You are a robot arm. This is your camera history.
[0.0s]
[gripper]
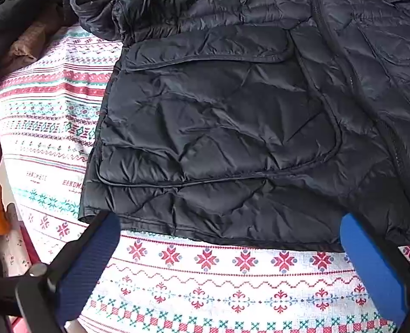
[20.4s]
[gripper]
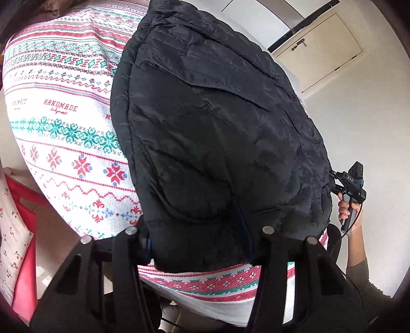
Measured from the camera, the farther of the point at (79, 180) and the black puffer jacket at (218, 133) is the black puffer jacket at (218, 133).
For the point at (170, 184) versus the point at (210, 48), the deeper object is the point at (210, 48).
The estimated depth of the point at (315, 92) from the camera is 2023 mm.
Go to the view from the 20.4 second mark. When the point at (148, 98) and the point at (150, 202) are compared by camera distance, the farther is the point at (148, 98).
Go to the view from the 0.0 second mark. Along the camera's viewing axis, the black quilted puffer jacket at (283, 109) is 203 mm out.
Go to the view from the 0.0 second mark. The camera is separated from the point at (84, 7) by 271 mm.
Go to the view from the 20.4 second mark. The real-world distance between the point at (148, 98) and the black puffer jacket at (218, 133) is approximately 67 mm.
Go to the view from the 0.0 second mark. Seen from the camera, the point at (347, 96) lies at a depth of 212 mm.
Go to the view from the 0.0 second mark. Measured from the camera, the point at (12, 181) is 261 mm away.
